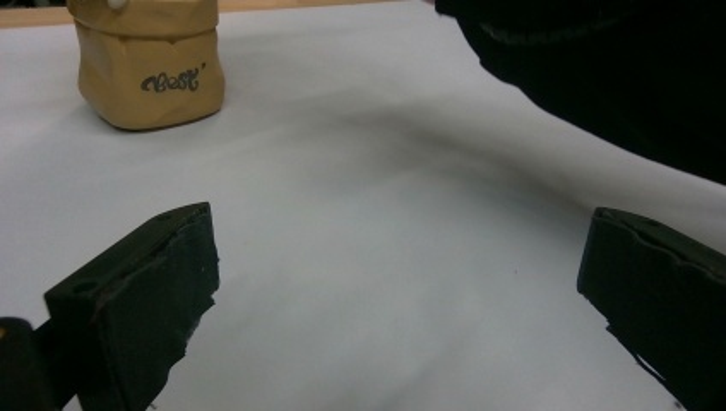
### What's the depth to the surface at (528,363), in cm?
That's 16.9 centimetres.

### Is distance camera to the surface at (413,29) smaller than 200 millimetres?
No.

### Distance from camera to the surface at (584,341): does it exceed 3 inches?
Yes.

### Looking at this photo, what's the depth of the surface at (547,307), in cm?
Its depth is about 19.5 centimetres.

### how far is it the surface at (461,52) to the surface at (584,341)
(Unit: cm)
The distance is about 36.6 centimetres.

